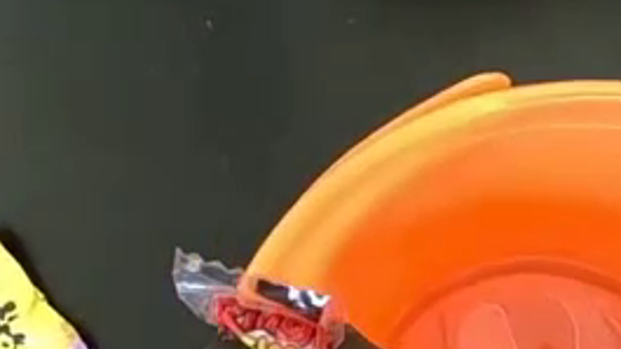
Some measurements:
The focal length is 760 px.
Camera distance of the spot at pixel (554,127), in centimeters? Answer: ~16.1 cm
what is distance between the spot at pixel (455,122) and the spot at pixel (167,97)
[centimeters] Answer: ~16.6 cm
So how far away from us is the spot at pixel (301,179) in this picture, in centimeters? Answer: ~28.2 cm
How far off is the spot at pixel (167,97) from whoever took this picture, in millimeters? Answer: ~300 mm
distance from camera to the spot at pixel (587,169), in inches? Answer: ~7.0 in
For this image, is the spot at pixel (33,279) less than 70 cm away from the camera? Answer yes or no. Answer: Yes
